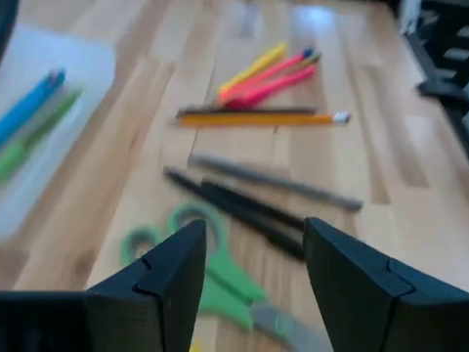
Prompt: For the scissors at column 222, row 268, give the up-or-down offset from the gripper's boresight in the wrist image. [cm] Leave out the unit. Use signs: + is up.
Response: -7.4

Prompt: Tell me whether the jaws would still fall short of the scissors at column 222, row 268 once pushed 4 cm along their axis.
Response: yes

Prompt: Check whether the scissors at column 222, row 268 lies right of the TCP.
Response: no

